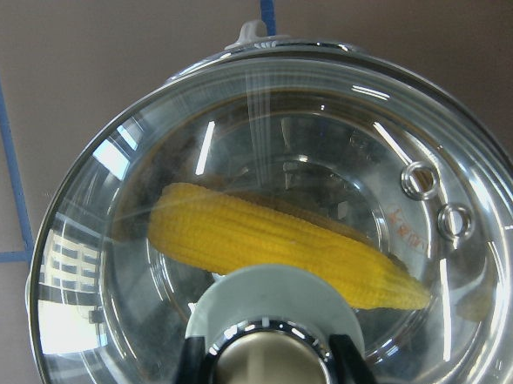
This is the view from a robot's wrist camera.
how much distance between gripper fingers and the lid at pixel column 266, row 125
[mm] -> around 129 mm
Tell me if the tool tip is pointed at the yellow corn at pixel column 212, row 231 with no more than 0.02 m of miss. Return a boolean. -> false
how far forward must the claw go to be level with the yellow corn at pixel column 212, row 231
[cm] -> around 8.5 cm
